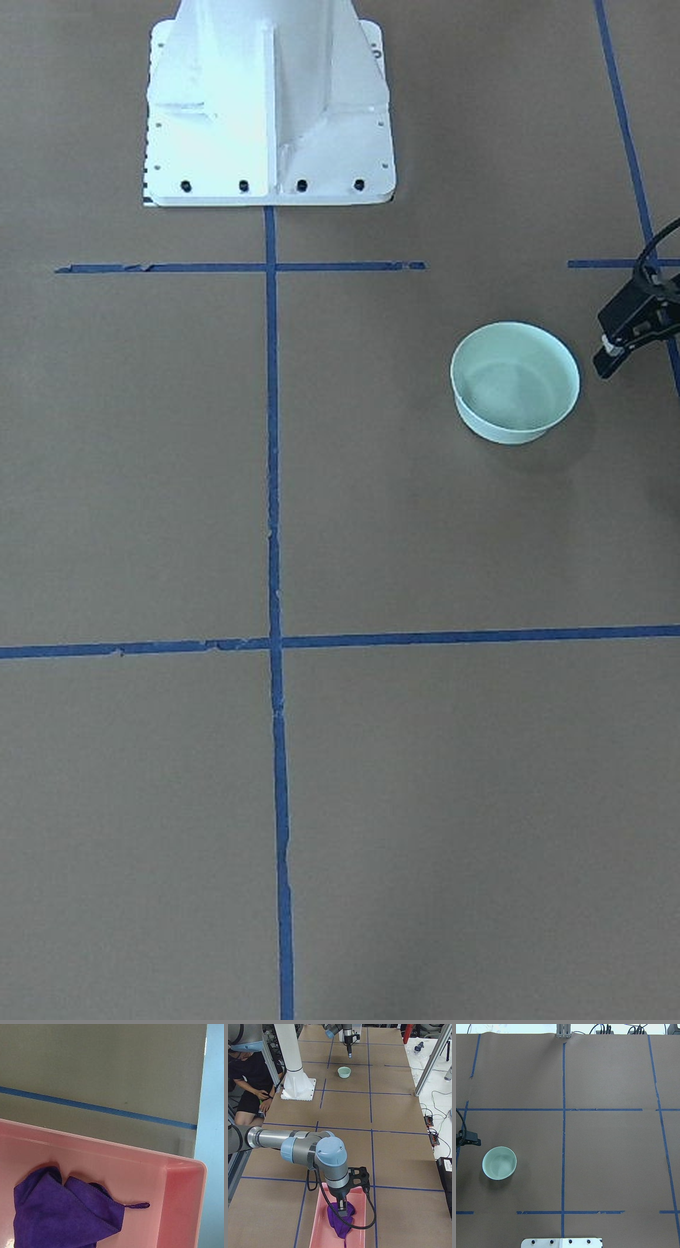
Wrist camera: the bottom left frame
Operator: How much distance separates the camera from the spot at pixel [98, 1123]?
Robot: 47.2 centimeters
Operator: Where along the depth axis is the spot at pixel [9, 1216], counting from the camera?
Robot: 41.4 centimeters
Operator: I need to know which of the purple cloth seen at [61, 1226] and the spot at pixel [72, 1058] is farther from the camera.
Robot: The spot at pixel [72, 1058]
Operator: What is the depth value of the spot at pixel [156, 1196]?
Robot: 48.0 centimeters
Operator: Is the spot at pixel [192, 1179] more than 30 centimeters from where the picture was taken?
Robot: Yes
